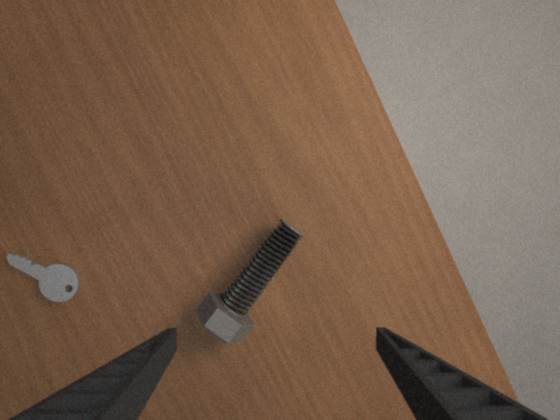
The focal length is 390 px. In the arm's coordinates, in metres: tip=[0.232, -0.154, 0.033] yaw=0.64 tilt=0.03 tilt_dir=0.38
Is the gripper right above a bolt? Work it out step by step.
Bolt: at (248, 287)
Going straight down, the gripper lands at: (273, 292)
Gap right in the picture ≈ -0.013 m
Gap up in the picture ≈ 0.007 m
Picture right, in the arm's axes = (cos(yaw), sin(yaw)) = (cos(0.64), sin(0.64)) = (0.802, 0.597)
Picture up, in the arm's axes = (-sin(yaw), cos(yaw)) = (-0.597, 0.802)
Move = gap right × picture right + gap up × picture up = -0.013 × (0.802, 0.597) + 0.007 × (-0.597, 0.802) = (-0.015, -0.002) m
Goal = tip + move = (0.232, -0.154) + (-0.015, -0.002) = (0.217, -0.156) m
Distance to move = √((-0.015)² + (-0.002)²) = 0.015 m
Lined up (within 0.02 m)? 0.015 < 0.02, so yes
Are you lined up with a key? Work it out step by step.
Key: at (50, 276)
Going straight down, the gripper lands at: (273, 292)
Gap right in the picture ≈ -0.117 m
Gap up in the picture ≈ 0.010 m
Picture right, in the arm's axes = (cos(yaw), sin(yaw)) = (cos(0.64), sin(0.64)) = (0.802, 0.597)
Picture up, in the arm's axes = (-sin(yaw), cos(yaw)) = (-0.597, 0.802)
Move = gap right × picture right + gap up × picture up = -0.117 × (0.802, 0.597) + 0.010 × (-0.597, 0.802) = (-0.100, -0.062) m
Goal = tip + move = (0.232, -0.154) + (-0.100, -0.062) = (0.132, -0.216) m
Distance to move = √((-0.100)² + (-0.062)²) = 0.118 m
Lined up (within 0.02 m)? 0.118 ≥ 0.02, so no
